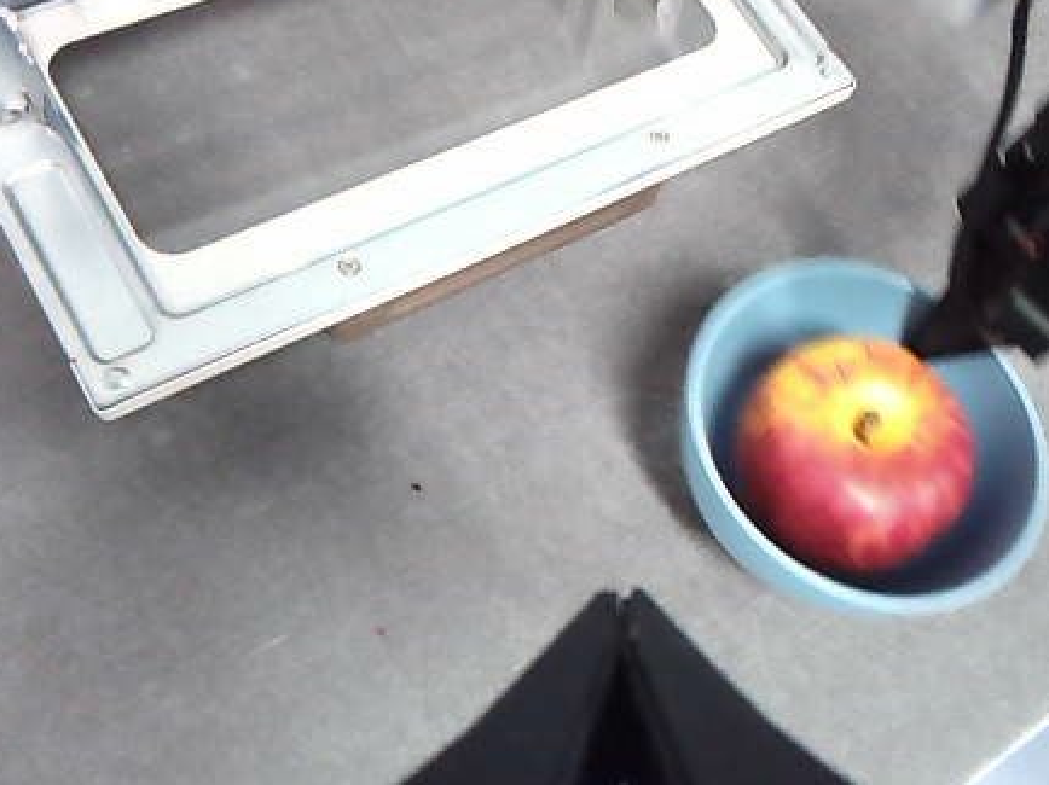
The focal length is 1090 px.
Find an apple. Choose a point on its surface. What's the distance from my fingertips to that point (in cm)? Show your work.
Where the fingertips would meet: pixel (628, 668), depth: about 12.3 cm
Apple: pixel (856, 450), depth: about 33.4 cm
Ahead = object depth - fingertip depth = 33.4 - 12.3 = 21.1 cm
Right of the fingertips: about 7.1 cm
Down from the fingertips: about -1.6 cm
Distance = sqrt(ahead^2 + right^2 + down^2) = sqrt(21.1^2 + 7.1^2 + (-1.6)^2) = 22.3 cm
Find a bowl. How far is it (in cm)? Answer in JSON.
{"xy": [803, 300], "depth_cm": 36.9}
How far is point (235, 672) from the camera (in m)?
0.34
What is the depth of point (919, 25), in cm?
49.6
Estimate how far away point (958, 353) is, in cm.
36.4
